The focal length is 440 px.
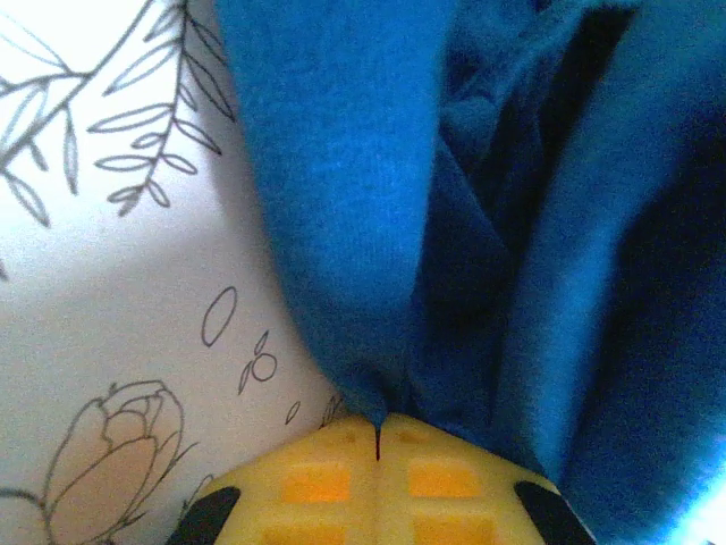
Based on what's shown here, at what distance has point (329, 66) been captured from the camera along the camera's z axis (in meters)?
0.050

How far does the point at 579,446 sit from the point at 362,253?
5.3cm

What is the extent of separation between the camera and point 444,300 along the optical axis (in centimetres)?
9.1

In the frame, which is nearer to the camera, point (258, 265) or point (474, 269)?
point (258, 265)

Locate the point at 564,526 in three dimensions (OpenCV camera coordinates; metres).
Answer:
(0.025, 0.031, 0.054)

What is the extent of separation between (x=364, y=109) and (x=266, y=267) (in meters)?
0.026

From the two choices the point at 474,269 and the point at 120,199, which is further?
the point at 474,269

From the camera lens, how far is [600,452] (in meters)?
0.073

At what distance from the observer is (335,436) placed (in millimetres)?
80

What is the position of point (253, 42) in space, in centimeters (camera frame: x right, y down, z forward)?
(-1.2, -2.5, 4.8)

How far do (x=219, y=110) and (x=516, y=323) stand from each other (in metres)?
0.057

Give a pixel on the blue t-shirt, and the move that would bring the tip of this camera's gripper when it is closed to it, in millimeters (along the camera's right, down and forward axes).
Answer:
[340,169], offset (-5, -47, -38)

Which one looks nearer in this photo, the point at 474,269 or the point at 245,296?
the point at 245,296

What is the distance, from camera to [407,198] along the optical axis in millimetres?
60

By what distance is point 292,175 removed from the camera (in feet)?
0.182

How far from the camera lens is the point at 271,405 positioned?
0.072 meters

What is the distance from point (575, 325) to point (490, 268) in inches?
0.84

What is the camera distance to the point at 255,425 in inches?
2.77
